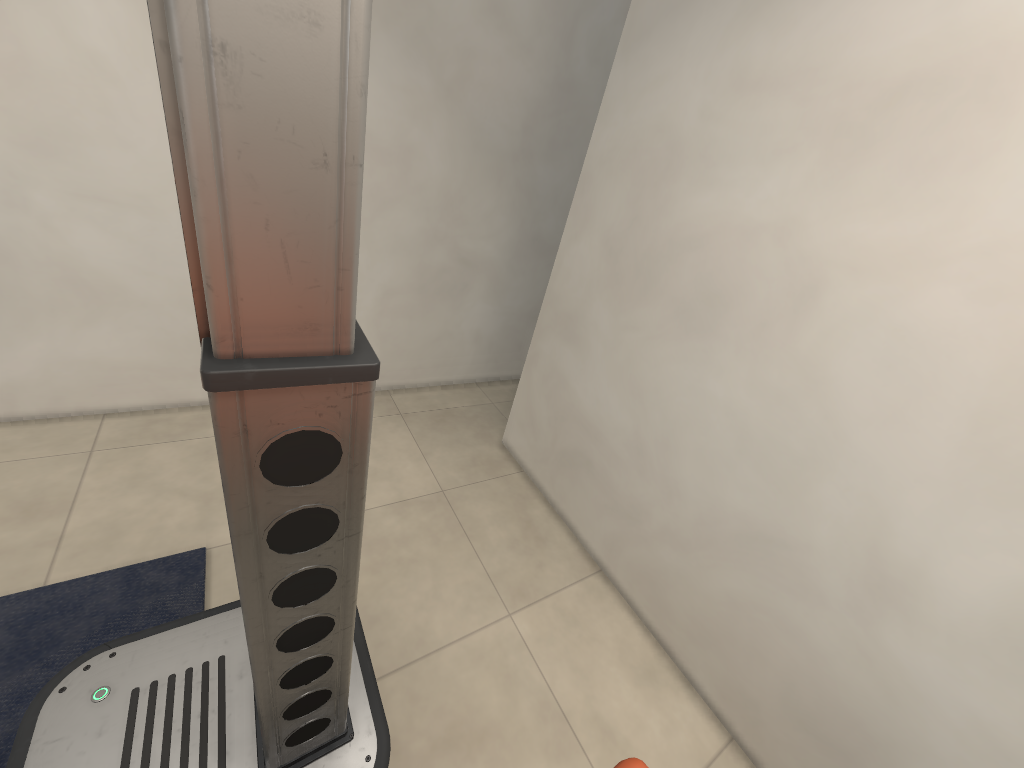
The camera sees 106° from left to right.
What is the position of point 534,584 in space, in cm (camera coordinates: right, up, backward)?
(7.1, -63.0, -122.7)

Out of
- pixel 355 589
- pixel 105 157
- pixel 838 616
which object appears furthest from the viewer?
pixel 105 157

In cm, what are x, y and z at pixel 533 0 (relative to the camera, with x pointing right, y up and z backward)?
(7.7, 136.8, -139.2)

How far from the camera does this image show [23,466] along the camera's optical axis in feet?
3.771

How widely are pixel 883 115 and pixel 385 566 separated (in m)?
1.514

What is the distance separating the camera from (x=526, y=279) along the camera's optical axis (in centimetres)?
202.7

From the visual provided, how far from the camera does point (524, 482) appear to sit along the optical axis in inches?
63.61

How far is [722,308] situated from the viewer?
0.934m

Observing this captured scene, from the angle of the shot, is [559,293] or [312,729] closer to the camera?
[312,729]

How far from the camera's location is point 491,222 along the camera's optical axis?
175.9 centimetres

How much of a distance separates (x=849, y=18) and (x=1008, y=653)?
110.1cm

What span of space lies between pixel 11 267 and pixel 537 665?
1816 millimetres

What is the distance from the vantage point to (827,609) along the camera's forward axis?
80.4 cm

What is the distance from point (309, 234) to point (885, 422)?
3.096 ft

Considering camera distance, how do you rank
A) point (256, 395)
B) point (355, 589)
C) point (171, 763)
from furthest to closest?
point (171, 763) > point (355, 589) > point (256, 395)

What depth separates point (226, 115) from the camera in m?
0.199

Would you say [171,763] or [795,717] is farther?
[795,717]

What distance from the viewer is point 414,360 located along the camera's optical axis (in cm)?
193.8

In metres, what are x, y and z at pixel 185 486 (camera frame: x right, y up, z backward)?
(-1.022, -0.321, -1.222)

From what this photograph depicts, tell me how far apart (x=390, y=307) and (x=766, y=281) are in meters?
1.405

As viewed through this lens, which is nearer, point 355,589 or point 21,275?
point 355,589

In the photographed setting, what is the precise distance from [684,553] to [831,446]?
47.6 centimetres

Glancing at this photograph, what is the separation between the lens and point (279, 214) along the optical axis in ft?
0.763
